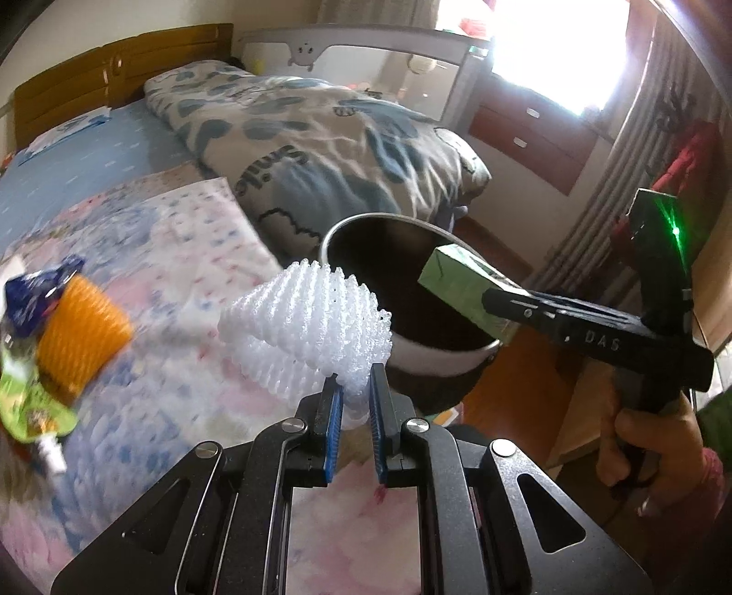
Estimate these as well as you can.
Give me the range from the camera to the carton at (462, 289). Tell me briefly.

7.7 in or so.

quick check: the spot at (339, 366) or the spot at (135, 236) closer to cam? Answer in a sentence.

The closer one is the spot at (339, 366).

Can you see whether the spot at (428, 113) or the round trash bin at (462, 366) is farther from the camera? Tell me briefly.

The spot at (428, 113).

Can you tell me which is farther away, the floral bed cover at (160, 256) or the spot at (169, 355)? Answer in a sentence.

I think the floral bed cover at (160, 256).

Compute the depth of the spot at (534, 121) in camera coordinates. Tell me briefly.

39.7 in from the camera.

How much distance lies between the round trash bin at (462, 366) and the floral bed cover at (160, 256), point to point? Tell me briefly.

Looks like 12.0 in.

